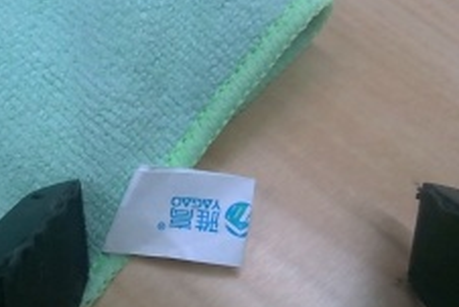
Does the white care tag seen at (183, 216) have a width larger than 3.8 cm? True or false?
false

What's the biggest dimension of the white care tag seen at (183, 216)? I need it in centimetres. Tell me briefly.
3.0 cm, roughly.

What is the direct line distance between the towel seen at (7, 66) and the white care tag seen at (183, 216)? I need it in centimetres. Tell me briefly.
Around 5.3 cm.

